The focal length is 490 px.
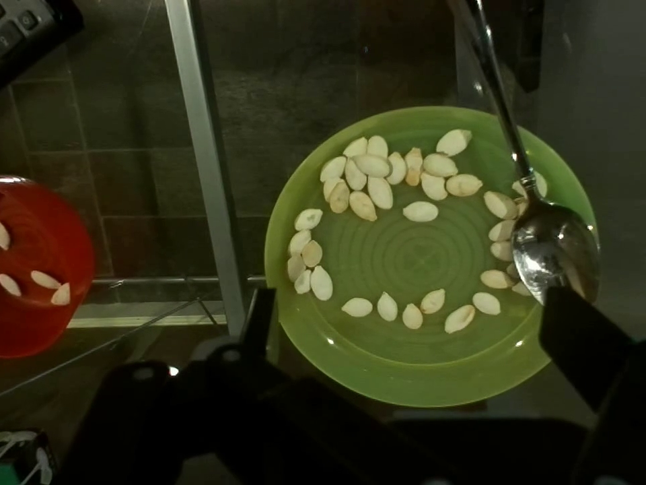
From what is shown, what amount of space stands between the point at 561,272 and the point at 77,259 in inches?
11.18

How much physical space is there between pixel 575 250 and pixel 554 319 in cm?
12.0

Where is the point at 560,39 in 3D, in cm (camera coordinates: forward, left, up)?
(25.5, -12.2, 10.4)

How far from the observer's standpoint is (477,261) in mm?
290

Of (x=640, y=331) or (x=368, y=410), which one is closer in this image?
(x=640, y=331)

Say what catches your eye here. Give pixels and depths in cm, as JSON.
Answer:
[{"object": "spoon", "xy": [554, 243], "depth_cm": 25.6}, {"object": "green plate", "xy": [404, 386], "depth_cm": 31.9}]

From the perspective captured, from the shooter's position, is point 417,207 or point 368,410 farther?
point 368,410

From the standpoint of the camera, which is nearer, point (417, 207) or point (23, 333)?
point (417, 207)

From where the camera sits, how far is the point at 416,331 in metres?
0.315

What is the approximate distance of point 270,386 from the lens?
0.097 metres

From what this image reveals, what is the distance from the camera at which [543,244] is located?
258 millimetres

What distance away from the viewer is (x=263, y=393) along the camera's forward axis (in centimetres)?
9.4

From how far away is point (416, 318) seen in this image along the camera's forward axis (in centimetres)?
30.8

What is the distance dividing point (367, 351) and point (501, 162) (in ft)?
0.481

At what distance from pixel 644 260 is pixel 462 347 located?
116 mm

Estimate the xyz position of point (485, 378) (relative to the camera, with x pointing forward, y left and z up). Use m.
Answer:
(0.307, -0.101, -0.085)

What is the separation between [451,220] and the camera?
284 millimetres

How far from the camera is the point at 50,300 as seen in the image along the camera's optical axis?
1.122ft
